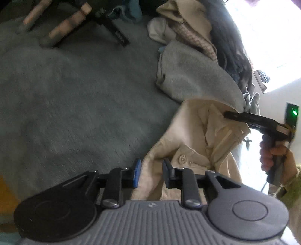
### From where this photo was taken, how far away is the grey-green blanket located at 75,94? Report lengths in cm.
Relative to the camera, the grey-green blanket located at 75,94 sits at a depth of 20.0 cm.

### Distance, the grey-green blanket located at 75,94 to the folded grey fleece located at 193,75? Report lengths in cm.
Taking depth into account, the grey-green blanket located at 75,94 and the folded grey fleece located at 193,75 are 32.9 cm apart.

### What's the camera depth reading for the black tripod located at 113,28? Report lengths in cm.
The black tripod located at 113,28 appears at a camera distance of 24.4 cm.

